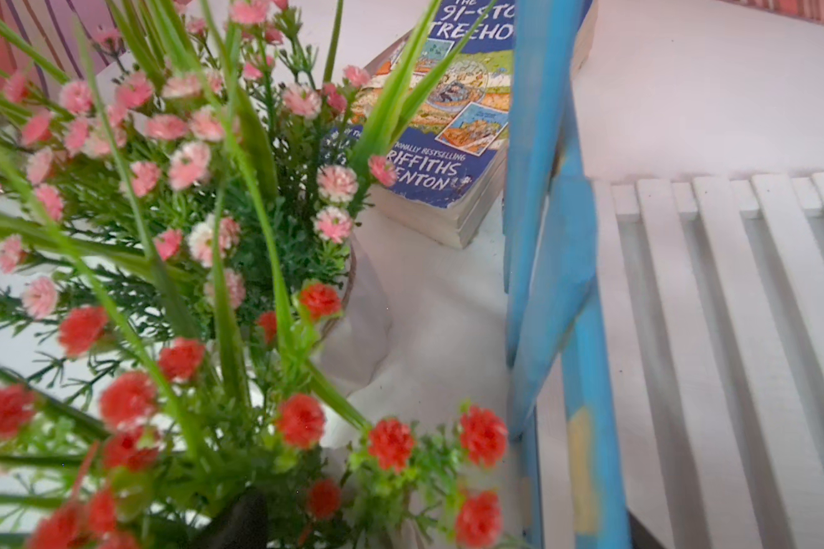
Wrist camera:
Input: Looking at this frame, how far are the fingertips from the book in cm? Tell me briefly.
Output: approx 20.3 cm
